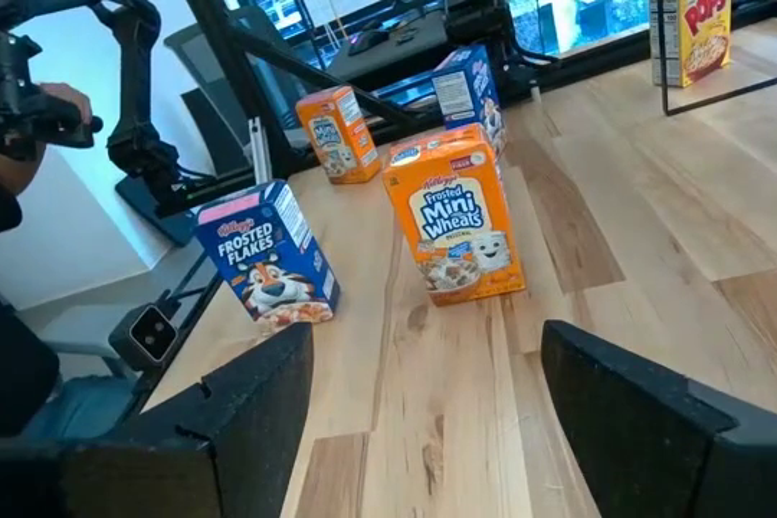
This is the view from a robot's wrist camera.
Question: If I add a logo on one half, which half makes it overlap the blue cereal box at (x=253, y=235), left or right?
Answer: left

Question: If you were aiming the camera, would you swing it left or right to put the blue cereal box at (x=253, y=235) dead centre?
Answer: left

